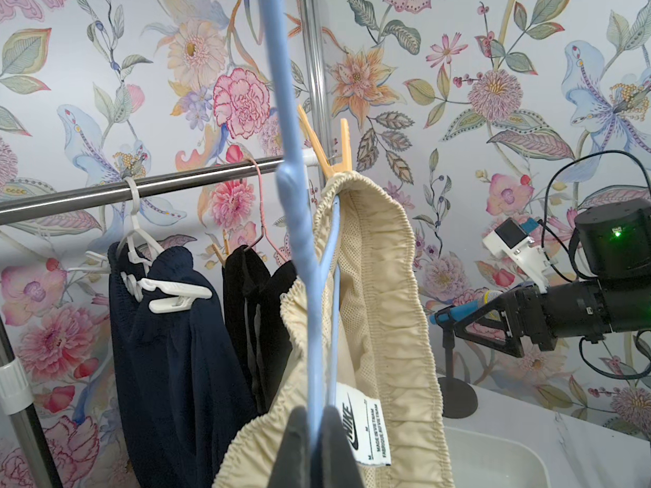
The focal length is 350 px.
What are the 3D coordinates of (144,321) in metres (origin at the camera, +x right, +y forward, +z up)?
(-0.201, 0.388, -0.080)

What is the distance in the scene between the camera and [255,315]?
533 mm

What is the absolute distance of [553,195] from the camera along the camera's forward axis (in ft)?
2.341

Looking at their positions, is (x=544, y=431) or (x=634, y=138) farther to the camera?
(x=544, y=431)

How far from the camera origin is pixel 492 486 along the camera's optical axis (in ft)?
2.068

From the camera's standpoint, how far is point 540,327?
406 millimetres

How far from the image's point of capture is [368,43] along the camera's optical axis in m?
0.861

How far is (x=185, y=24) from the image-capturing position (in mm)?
687

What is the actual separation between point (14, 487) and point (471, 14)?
1.114m

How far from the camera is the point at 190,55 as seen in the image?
2.295ft

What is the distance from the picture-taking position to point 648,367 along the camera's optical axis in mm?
696

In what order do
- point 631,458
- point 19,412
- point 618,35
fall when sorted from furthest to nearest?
point 631,458, point 618,35, point 19,412

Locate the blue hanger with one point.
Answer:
[286, 178]

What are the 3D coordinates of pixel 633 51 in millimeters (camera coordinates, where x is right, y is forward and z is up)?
(509, 586, 300)

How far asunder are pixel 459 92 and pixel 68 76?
0.739 m

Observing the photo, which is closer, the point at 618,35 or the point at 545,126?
the point at 618,35

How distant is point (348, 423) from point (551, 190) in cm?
73.6

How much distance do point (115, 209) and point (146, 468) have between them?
427 mm
